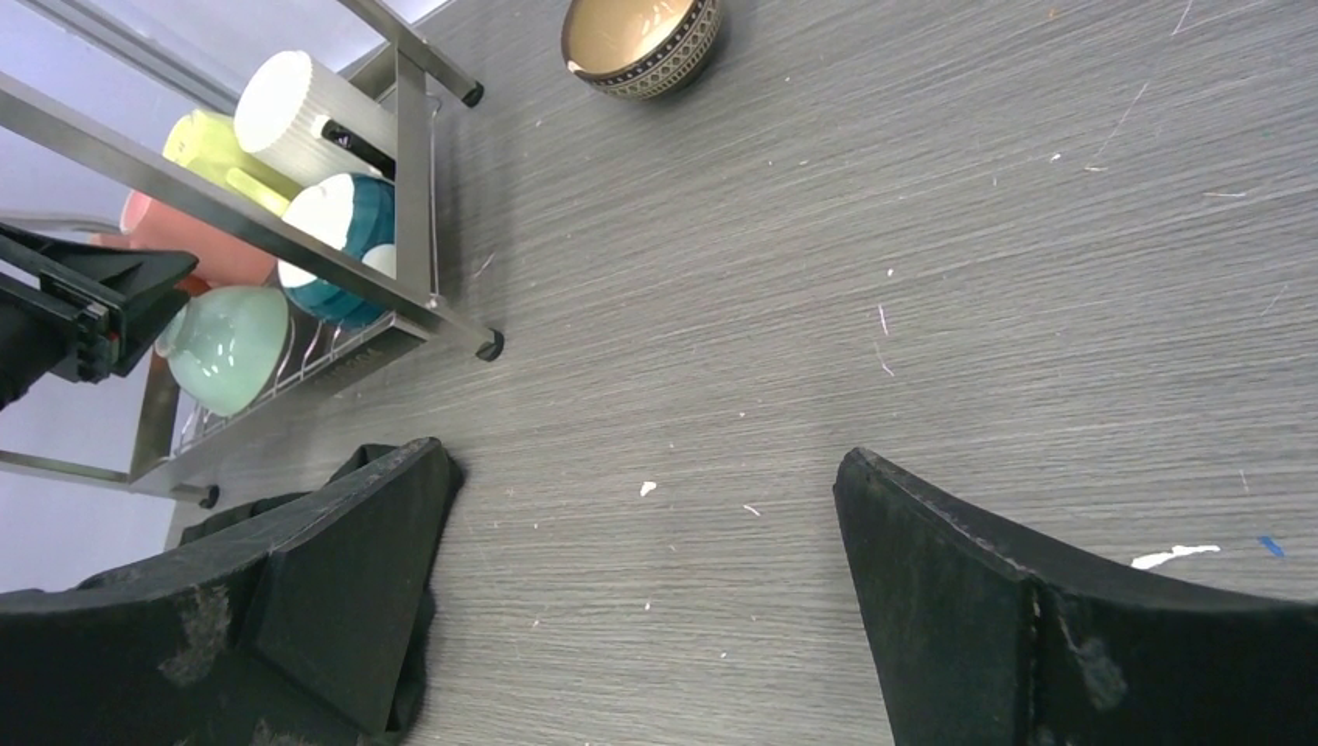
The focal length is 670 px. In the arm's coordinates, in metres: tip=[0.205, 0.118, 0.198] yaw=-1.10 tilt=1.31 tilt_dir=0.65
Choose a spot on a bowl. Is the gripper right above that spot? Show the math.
Bowl: pixel (638, 42)
Spot straight below the gripper: (883, 556)
Gap right in the picture ≈ -0.090 m
Gap up in the picture ≈ 0.310 m
Picture right, in the arm's axes = (cos(yaw), sin(yaw)) = (cos(-1.10), sin(-1.10)) = (0.454, -0.891)
Picture up, in the arm's axes = (-sin(yaw), cos(yaw)) = (0.891, 0.454)
Move = gap right × picture right + gap up × picture up = -0.090 × (0.454, -0.891) + 0.310 × (0.891, 0.454) = (0.235, 0.221) m
Goal = tip + move = (0.205, 0.118) + (0.235, 0.221) = (0.440, 0.339) m
Distance to move = √(0.235² + 0.221²) = 0.323 m
Lined up (within 0.02 m)? 0.323 ≥ 0.02, so no
